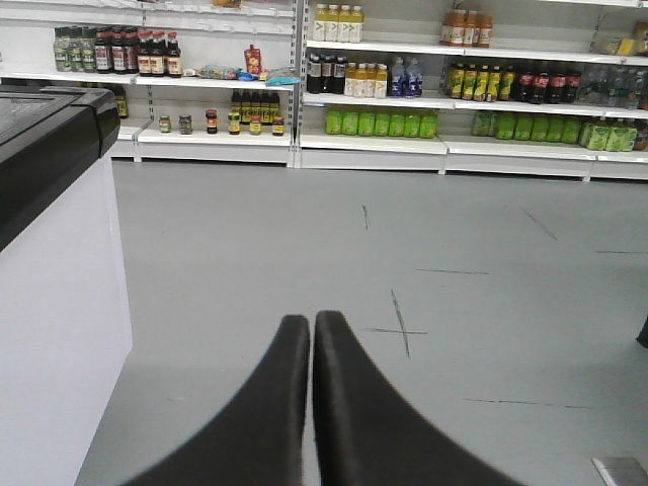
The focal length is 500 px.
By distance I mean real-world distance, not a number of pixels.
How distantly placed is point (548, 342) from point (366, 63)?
2.09m

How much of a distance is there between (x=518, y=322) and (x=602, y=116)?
2061mm

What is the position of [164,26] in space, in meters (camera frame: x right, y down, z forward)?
(-0.900, -1.197, 3.110)

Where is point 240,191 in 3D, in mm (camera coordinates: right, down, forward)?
(-373, -156, 2654)

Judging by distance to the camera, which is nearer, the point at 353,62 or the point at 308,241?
the point at 308,241

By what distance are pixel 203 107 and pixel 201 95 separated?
0.255ft

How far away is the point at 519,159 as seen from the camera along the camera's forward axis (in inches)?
120.23

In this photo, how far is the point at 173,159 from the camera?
3.05 metres

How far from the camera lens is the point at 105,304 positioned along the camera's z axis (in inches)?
33.57

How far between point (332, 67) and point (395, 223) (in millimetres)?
1125

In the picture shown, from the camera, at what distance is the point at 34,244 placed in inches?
23.56

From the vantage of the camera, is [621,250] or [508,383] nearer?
[508,383]

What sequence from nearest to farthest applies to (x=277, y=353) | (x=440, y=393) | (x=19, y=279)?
1. (x=277, y=353)
2. (x=19, y=279)
3. (x=440, y=393)

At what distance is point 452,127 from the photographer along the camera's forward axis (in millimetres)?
3384

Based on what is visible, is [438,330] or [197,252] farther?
[197,252]

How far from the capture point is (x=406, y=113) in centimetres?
313.3

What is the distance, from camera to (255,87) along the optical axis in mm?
2877

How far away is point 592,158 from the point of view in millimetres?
3054

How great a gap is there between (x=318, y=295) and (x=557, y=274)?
999 millimetres

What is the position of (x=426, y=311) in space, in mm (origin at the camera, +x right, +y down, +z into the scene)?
(405, 315, 1756)

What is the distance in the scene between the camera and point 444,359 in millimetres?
1532

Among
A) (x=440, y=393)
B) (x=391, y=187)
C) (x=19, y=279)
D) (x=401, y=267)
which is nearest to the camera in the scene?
(x=19, y=279)

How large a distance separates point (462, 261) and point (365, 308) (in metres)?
0.58
